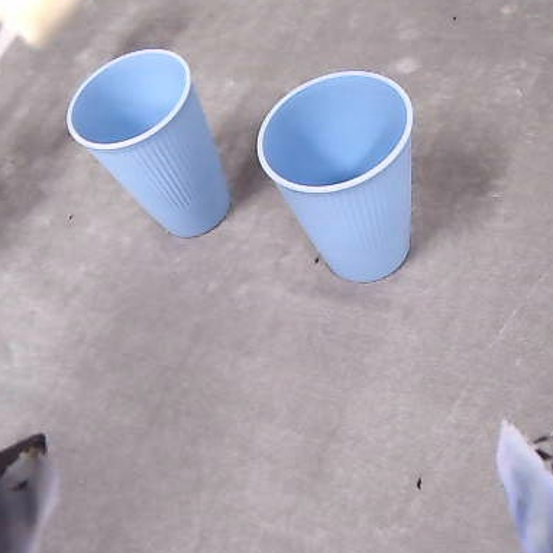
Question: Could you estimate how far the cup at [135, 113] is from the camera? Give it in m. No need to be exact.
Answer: 0.45 meters.

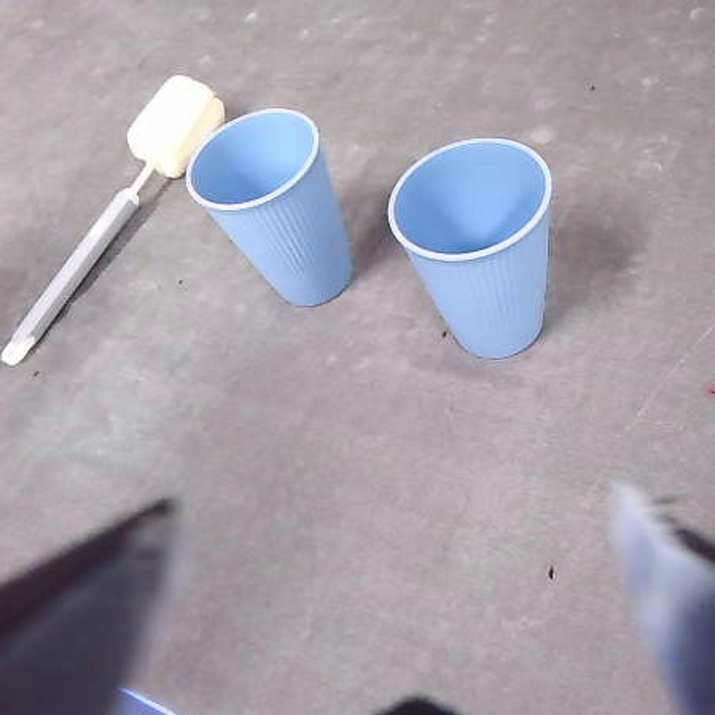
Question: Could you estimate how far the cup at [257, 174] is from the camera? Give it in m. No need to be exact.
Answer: 0.47 meters.

